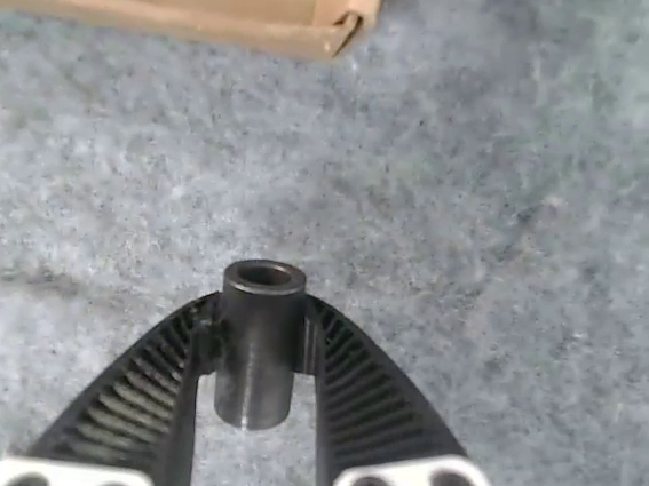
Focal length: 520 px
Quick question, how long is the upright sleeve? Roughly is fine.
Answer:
4 centimeters
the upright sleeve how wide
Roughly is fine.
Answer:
2 centimeters
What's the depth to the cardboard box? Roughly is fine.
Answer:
11 centimeters
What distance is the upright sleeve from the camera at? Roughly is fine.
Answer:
11 centimeters
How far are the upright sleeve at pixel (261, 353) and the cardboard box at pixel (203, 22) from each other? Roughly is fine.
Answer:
7 centimeters
